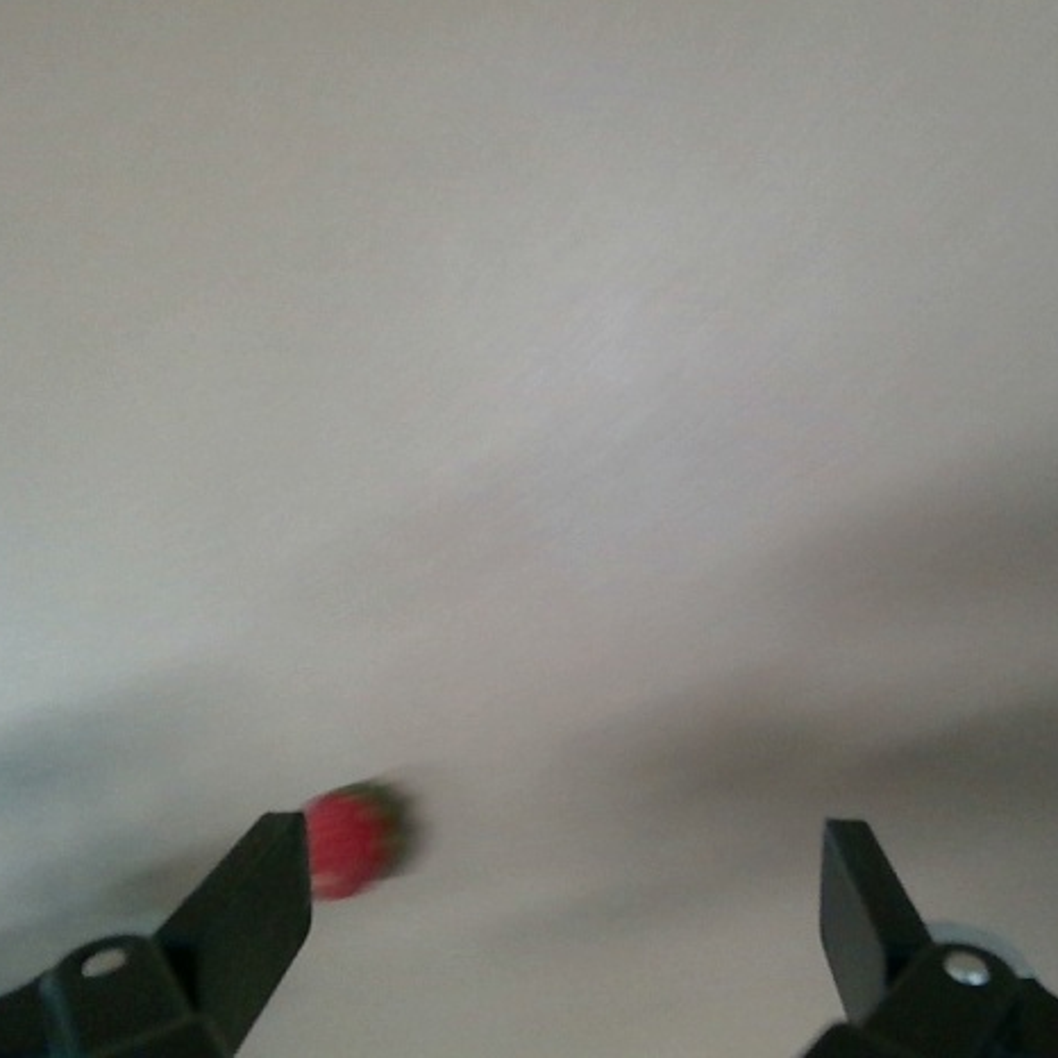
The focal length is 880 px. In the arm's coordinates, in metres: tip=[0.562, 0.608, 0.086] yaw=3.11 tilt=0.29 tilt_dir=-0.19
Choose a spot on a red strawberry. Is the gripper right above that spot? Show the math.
Red strawberry: at (359, 825)
Going straight down, the gripper lands at: (678, 706)
Gap right in the image ≈ -0.100 m
Gap up in the image ≈ -0.043 m
Image right, in the arm's axes = (cos(yaw), sin(yaw)) = (cos(3.11), sin(3.11)) = (-1.000, 0.032)
Image up, in the arm's axes = (-sin(yaw), cos(yaw)) = (-0.032, -1.000)
Move = gap right · image right + gap up · image up = -0.100 · (-1.000, 0.032) + (-0.043) · (-0.032, -1.000) = (0.101, 0.040) m
New position = tip + move = (0.562, 0.608) + (0.101, 0.040) = (0.663, 0.648) m
Distance to move = √(0.101² + 0.040²) = 0.109 m
Lined up (within 0.02 m)? 0.109 ≥ 0.02, so no
